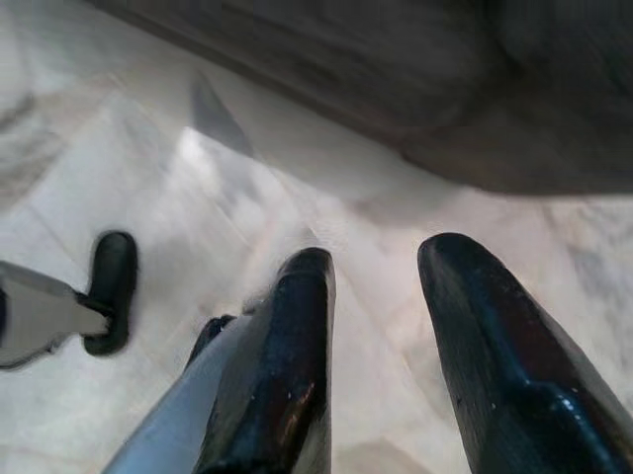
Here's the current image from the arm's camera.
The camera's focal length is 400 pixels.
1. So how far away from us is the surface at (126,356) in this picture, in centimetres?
About 62.8cm
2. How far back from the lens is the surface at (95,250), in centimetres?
About 61.6cm
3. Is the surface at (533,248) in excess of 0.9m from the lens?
Nope
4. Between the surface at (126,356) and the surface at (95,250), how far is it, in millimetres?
About 175mm
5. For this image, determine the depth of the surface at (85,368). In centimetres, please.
About 62.6cm
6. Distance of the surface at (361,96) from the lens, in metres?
About 0.338m
